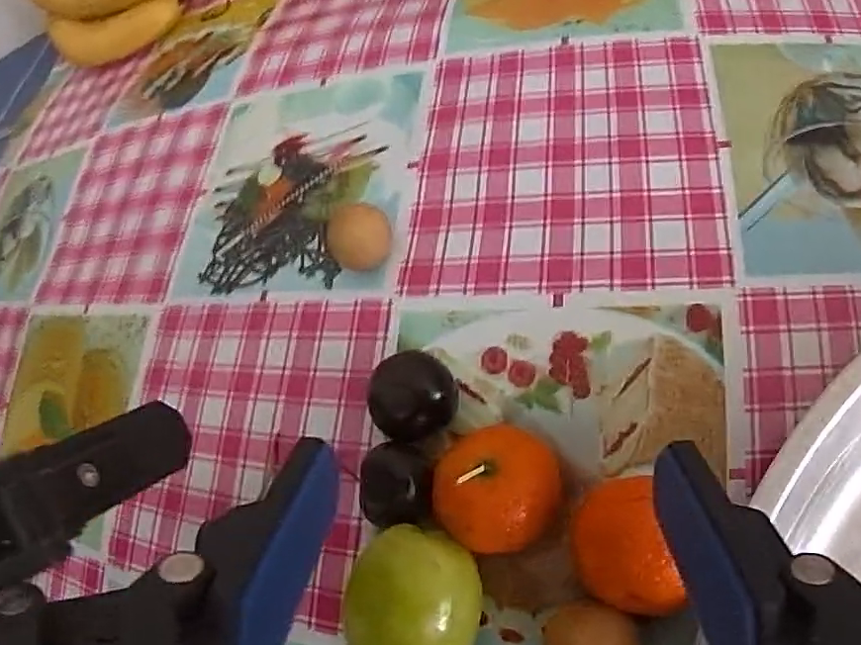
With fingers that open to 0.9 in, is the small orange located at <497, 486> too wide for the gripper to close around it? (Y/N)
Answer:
Y
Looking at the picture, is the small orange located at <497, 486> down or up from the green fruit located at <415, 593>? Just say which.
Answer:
up
